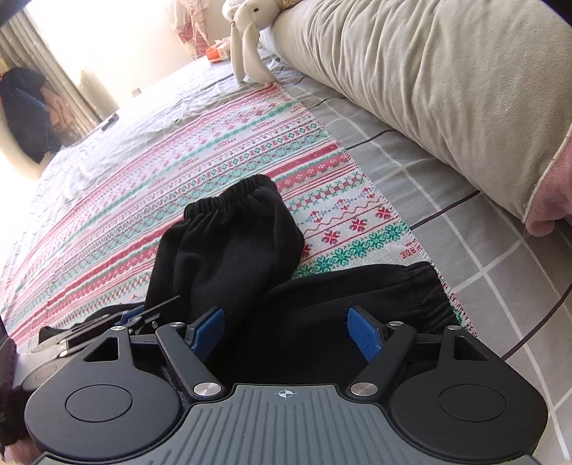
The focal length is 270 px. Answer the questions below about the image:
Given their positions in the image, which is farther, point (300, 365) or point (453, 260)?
point (453, 260)

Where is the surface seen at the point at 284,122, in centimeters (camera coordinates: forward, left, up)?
(38.3, 0.6, 19.2)

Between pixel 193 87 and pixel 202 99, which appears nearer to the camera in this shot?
pixel 202 99

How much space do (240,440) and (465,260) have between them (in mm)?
215

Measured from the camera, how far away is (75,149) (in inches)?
41.32

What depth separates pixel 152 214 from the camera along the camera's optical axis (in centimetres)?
36.3

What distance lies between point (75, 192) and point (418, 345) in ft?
2.93

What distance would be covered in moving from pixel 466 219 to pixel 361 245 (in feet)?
0.34

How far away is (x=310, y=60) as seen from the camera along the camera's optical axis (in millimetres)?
338

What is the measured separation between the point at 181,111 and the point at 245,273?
623 mm

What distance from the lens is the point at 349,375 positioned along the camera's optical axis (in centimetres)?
14.4

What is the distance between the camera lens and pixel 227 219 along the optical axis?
0.24 m

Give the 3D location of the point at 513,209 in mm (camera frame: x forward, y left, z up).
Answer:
(144, -167, 28)

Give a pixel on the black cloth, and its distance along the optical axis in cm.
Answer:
(228, 250), 22.6 cm

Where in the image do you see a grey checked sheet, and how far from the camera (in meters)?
[464,286], 0.176 meters

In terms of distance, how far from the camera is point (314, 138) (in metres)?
0.33

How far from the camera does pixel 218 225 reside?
0.24 metres

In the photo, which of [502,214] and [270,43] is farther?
[270,43]

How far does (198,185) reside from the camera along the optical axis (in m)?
0.36
